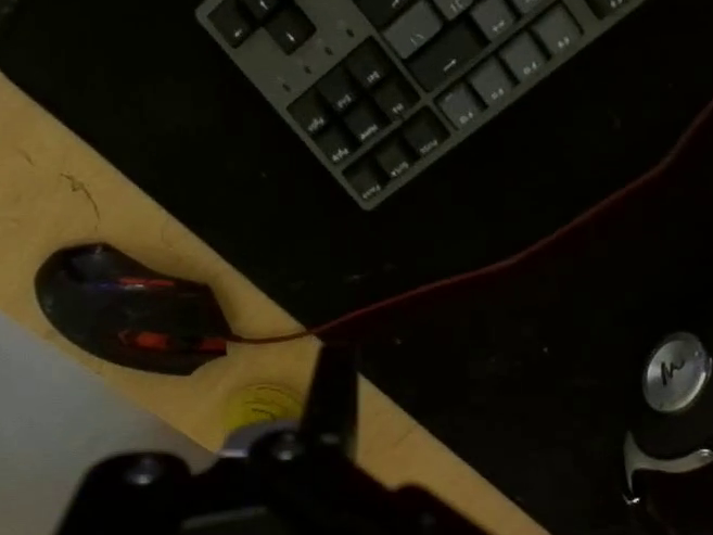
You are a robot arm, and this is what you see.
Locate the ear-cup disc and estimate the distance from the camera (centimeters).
column 678, row 372, 40.7 cm
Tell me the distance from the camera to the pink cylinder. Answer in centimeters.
not visible
